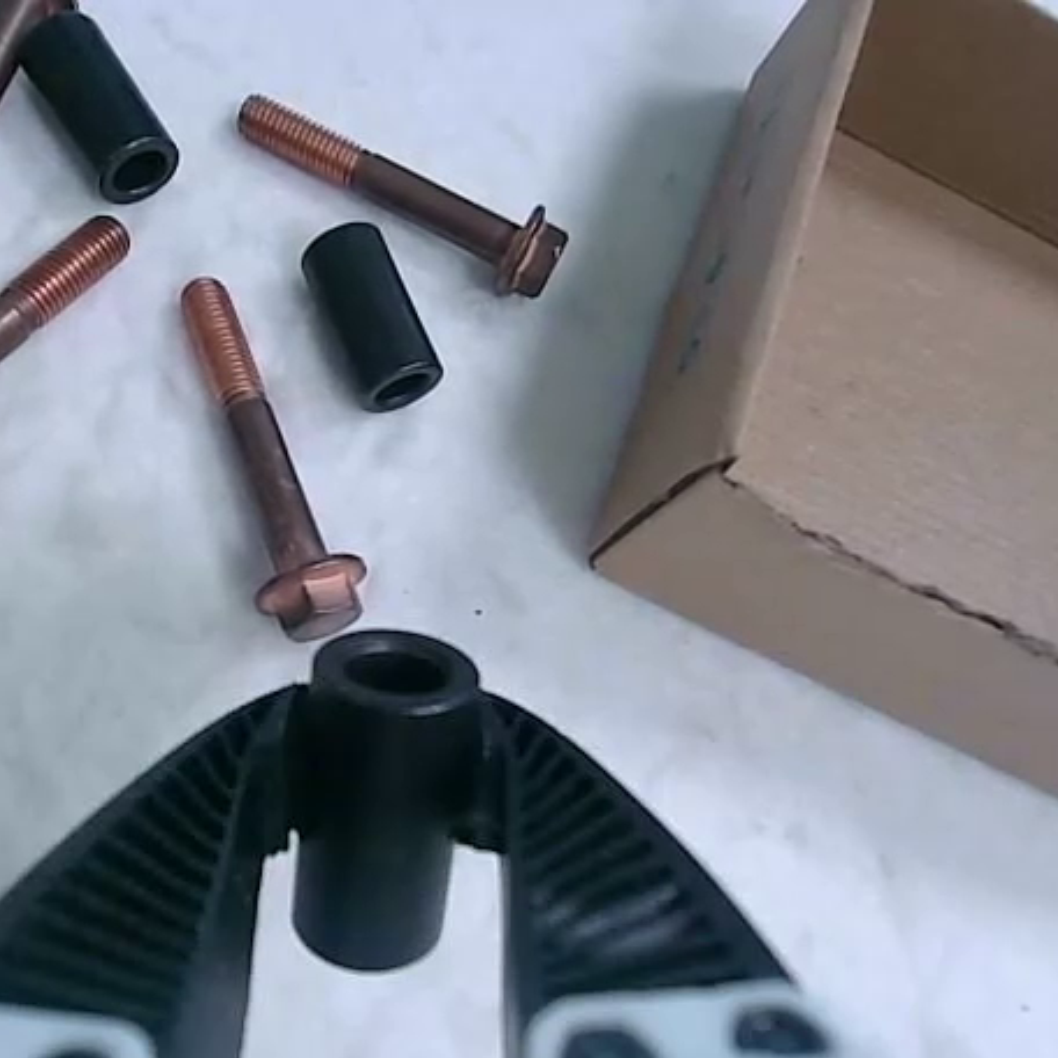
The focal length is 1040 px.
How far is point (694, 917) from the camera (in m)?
0.091
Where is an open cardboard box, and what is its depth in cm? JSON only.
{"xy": [713, 444], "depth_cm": 16.9}
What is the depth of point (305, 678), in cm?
19.0
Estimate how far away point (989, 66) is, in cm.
24.5
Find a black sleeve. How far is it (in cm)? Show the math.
Position in the image: (381, 838)
Edge pixels: (387, 631), (401, 969)
Span in the image = √((401 - 387)² + (969 - 631)²) = 338 px
Actual span ≈ 4.2 cm
Distance from the camera = focal length · actual span / span in the image = 1040 · 4.2 / 338 = 12.9 cm
